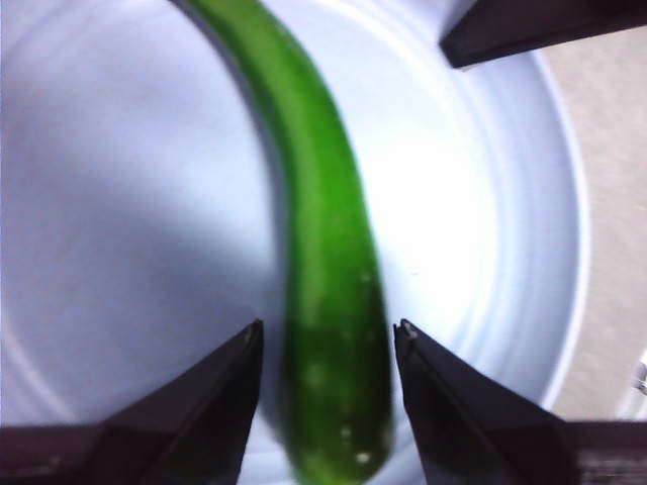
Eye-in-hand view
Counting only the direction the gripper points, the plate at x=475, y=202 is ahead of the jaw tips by 81 mm.
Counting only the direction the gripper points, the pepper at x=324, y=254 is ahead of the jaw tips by 55 mm.
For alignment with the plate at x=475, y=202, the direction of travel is right.
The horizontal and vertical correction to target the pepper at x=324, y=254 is 3 mm to the left and 3 mm up.
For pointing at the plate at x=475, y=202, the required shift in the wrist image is up.
